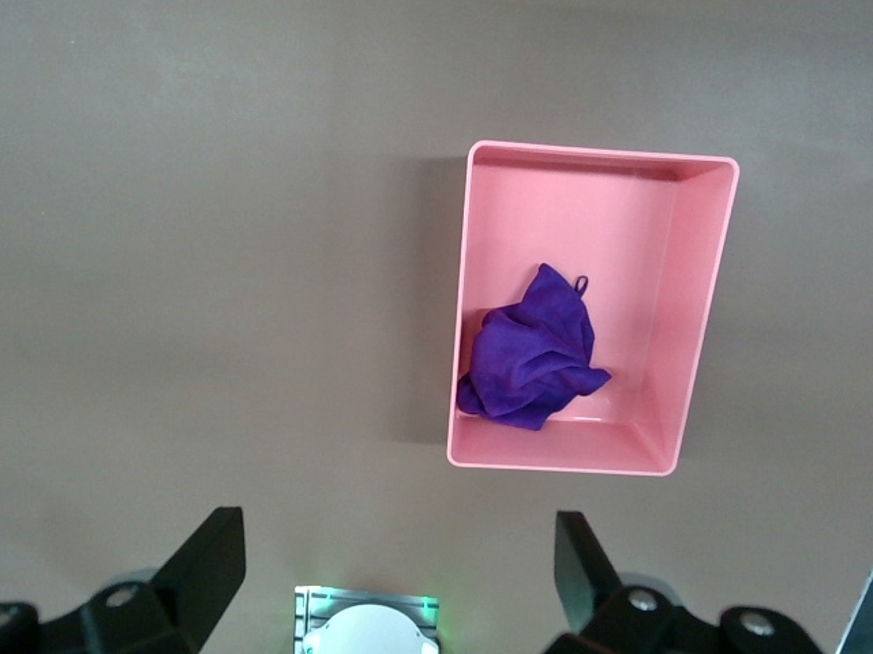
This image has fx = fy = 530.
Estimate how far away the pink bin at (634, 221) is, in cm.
54.7
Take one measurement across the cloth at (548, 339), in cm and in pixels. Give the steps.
Physical size ≈ 17.2 cm
Edge pixels: (518, 425), (569, 284)
Size in pixels = sqrt((569 - 518)^2 + (425 - 284)^2) = 150 px
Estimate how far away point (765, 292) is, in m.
0.596
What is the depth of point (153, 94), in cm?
53.7
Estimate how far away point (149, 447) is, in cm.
65.3
